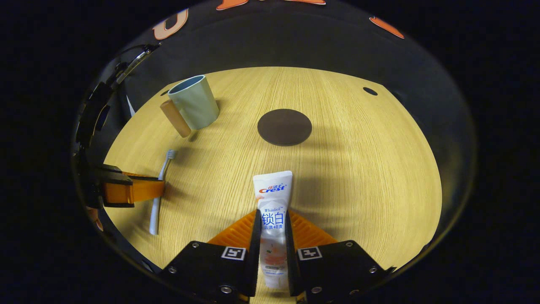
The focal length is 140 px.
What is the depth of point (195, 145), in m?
0.199
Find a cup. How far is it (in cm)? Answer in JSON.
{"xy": [195, 103], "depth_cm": 17.6}
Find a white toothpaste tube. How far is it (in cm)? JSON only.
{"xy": [272, 198], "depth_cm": 14.1}
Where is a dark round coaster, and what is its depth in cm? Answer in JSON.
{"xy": [284, 126], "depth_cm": 20.3}
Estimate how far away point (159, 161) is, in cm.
18.7
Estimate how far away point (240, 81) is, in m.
0.318
